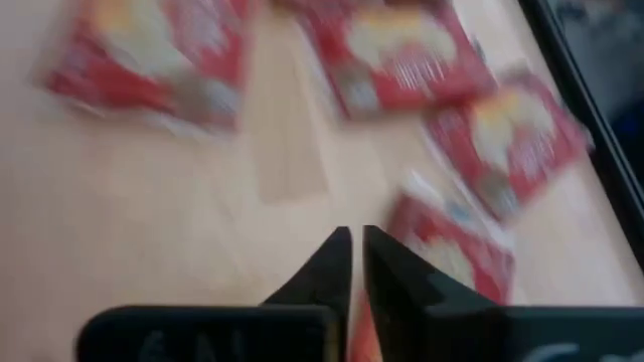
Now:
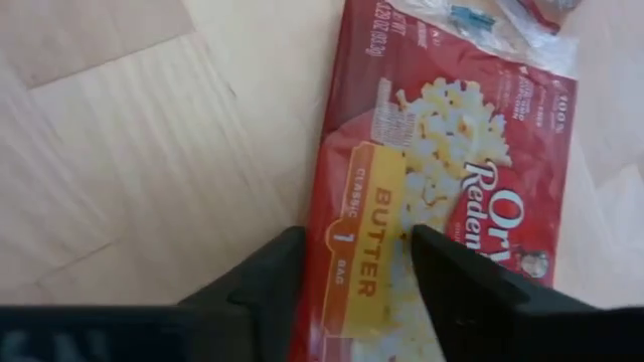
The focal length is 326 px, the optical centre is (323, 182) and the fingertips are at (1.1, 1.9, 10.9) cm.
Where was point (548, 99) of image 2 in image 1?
[498, 261]
